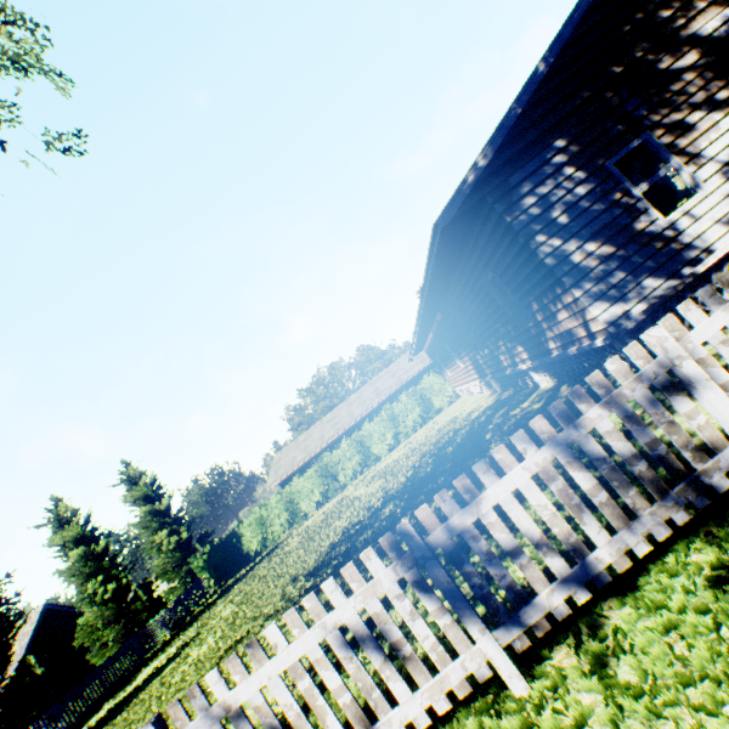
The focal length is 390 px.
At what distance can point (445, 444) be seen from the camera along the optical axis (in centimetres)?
1441

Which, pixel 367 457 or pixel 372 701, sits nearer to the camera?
pixel 372 701

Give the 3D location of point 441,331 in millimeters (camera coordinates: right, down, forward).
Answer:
(3656, -1595, 18163)

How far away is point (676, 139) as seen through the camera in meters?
7.07

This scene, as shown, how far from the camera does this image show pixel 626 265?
22.7 ft

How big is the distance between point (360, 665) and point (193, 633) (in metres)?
18.3

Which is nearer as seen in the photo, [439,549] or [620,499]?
[620,499]

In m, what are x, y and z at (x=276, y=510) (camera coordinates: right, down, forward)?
(-6.27, 10.46, 28.29)

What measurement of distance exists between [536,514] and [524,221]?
514 centimetres

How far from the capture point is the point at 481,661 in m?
2.89

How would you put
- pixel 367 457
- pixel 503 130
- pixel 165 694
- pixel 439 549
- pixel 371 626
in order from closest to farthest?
pixel 371 626
pixel 439 549
pixel 503 130
pixel 165 694
pixel 367 457

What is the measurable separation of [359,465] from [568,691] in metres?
26.2

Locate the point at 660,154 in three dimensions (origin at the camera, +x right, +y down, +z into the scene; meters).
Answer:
(5.60, -3.97, 7.16)

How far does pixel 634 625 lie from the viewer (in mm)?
2700

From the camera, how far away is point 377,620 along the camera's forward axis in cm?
303

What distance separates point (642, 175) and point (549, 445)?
18.3m

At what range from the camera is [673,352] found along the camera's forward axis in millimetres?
2930

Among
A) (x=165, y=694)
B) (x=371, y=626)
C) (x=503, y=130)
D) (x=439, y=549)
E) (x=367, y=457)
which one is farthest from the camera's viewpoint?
(x=367, y=457)

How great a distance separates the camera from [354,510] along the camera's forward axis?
15.7 metres

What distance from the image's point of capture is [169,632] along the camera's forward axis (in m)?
22.8

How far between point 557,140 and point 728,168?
3.07 m

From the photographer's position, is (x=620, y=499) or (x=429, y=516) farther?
(x=620, y=499)

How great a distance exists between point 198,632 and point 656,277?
19936 mm
